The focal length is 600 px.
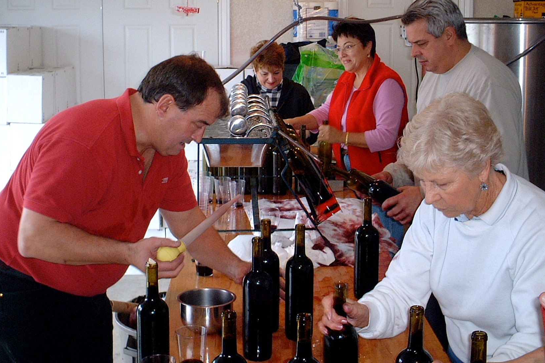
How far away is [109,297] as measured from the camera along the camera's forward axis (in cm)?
467

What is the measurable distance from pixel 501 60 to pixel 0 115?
3.96 m

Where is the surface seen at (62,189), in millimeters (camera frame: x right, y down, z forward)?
(-536, 20, 1530)

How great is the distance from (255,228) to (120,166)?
695 mm

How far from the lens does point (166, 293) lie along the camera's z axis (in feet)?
6.46

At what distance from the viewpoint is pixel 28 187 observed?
5.02ft

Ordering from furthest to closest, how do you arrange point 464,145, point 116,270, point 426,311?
1. point 426,311
2. point 116,270
3. point 464,145

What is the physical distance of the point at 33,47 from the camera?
17.6 feet

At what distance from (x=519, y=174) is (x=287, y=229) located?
109 centimetres

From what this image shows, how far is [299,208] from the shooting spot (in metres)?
2.53

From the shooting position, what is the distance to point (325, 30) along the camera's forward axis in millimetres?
5392

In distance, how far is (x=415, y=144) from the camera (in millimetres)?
1475

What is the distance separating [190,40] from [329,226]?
371cm

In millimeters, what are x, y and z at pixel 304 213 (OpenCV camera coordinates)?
(128, 127, 2404)

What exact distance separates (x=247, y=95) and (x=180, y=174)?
0.83 m

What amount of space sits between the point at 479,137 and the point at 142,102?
36.6 inches

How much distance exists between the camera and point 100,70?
564cm

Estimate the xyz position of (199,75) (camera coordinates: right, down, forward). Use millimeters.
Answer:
(-204, -294, 1673)

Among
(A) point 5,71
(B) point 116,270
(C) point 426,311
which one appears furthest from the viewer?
(A) point 5,71

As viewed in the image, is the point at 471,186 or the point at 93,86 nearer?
the point at 471,186

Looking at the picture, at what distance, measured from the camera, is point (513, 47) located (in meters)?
4.53

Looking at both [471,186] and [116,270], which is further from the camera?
[116,270]

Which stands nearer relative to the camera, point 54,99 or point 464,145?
point 464,145
